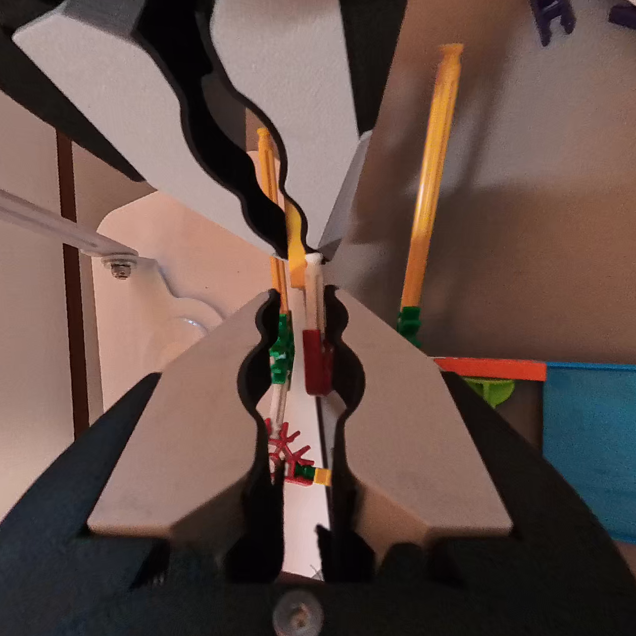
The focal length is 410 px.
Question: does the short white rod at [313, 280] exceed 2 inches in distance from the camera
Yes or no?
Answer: yes

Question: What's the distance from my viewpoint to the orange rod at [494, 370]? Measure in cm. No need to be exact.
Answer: 15

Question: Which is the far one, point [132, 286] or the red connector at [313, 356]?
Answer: point [132, 286]

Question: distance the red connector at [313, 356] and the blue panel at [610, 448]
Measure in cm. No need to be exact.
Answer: 11

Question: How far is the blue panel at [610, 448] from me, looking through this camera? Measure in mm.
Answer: 142

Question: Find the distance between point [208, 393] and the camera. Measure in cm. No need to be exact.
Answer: 9

